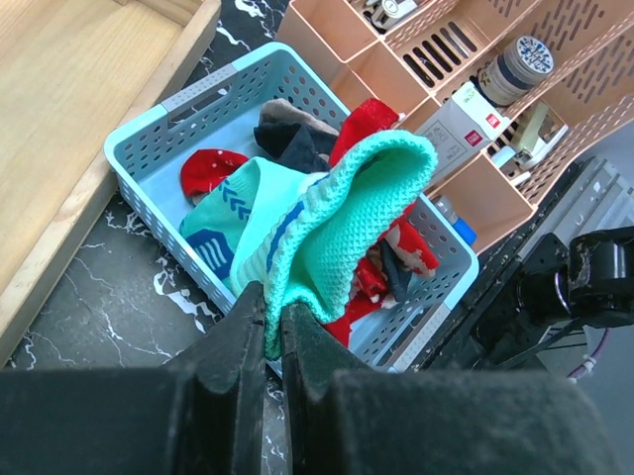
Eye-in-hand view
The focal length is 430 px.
By my estimate, the point at [67, 170] is 37.1cm from the camera.
From the viewpoint of this photo, the point at [262, 119] is 42.8cm away.
In camera coordinates, the point at [222, 332] has a depth of 9.6cm.
The actual distance between the point at [218, 357] and the point at [222, 332] is close to 1.6cm.
